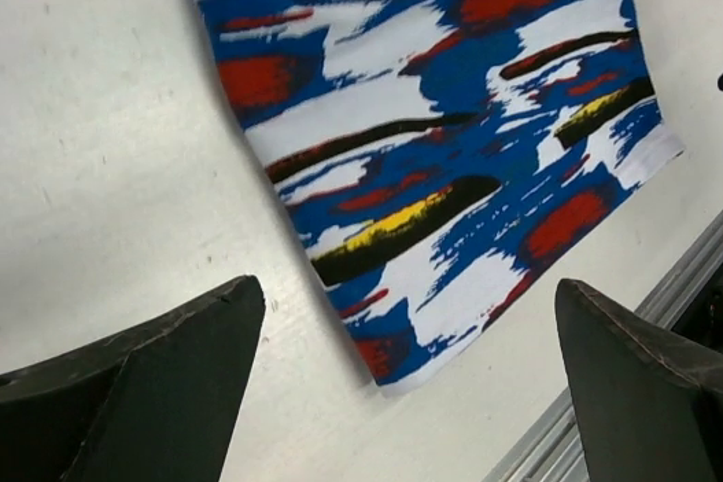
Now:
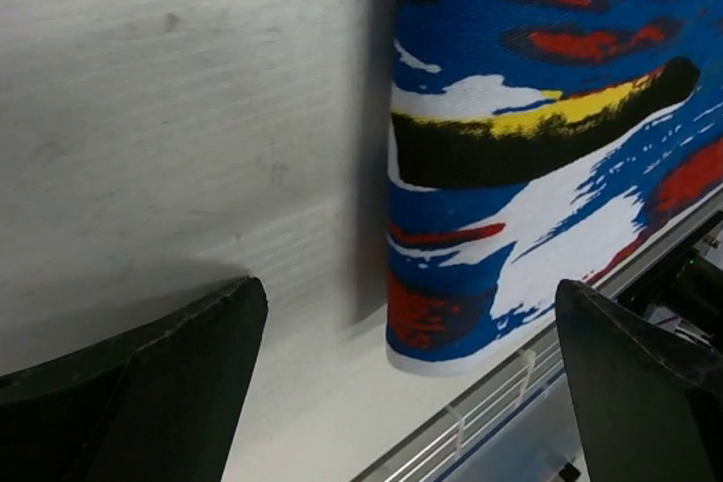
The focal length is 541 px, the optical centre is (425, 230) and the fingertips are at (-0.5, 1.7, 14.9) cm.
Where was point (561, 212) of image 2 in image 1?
[430, 275]
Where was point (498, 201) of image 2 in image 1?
[374, 278]
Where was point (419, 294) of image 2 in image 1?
[365, 341]
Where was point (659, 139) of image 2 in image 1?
[488, 218]
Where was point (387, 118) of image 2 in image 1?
[310, 264]
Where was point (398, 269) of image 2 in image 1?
[351, 333]
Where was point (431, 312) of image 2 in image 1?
[376, 349]
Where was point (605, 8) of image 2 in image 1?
[371, 181]
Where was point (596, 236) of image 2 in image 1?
[479, 284]
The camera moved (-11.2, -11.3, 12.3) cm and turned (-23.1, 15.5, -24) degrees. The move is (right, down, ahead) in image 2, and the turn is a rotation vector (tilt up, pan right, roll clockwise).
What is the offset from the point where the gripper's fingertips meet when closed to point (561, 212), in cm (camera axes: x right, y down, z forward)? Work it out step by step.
In image 1: (430, 275)
Lens distortion: small
With the camera's turn undone = (430, 275) rotated by (23.1, -15.5, 24) degrees = (307, 18)
Shift in x = 307 - 561 = -254 px
Pixels from centre = 307 - 425 = -118 px
Depth = (focal length × move right - pixels from centre × move ahead) / shift = (541 × (-11.2) - (-118) × 12.3) / (-254) = (-6059.2 - (-1451.4)) / (-254) = -4607.8 / (-254) = 18.1 cm
Right of the camera = (x - centre x) × depth / focal length = (561 - 425) × 18.1 / 541 = 4.6 cm
Down from the camera = (y - centre y) × depth / focal length = (212 - 230) × 18.1 / 541 = -0.6 cm
Offset = (right, down, depth) - fingertips = (4.6, -0.6, 18.1) - (-0.5, 1.7, 14.9) = (5.1, -2.3, 3.2) cm
Between the fingers? no
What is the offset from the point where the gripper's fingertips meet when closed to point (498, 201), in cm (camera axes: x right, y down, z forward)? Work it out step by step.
In image 1: (374, 278)
Lens distortion: small
With the camera's turn undone = (374, 278) rotated by (23.1, -15.5, 24) degrees = (245, -8)
Shift in x = 245 - 498 = -253 px
Pixels from centre = 245 - 425 = -180 px
Depth = (focal length × move right - pixels from centre × move ahead) / shift = (541 × (-11.2) - (-180) × 12.3) / (-253) = (-6059.2 - (-2214)) / (-253) = -3845.2 / (-253) = 15.2 cm
Right of the camera = (x - centre x) × depth / focal length = (498 - 425) × 15.2 / 541 = 2.1 cm
Down from the camera = (y - centre y) × depth / focal length = (201 - 230) × 15.2 / 541 = -0.8 cm
Offset = (right, down, depth) - fingertips = (2.1, -0.8, 15.2) - (-0.5, 1.7, 14.9) = (2.6, -2.5, 0.3) cm
Between the fingers? no
